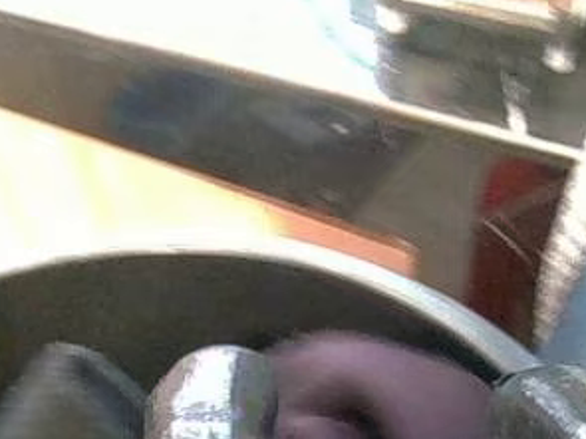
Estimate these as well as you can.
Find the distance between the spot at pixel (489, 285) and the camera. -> 49.0 cm
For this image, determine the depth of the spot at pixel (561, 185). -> 42.4 cm
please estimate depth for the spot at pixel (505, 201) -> 44.9 cm
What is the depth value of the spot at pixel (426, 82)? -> 47.1 cm
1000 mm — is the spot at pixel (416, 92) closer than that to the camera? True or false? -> true
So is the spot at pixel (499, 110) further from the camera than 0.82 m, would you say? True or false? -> false
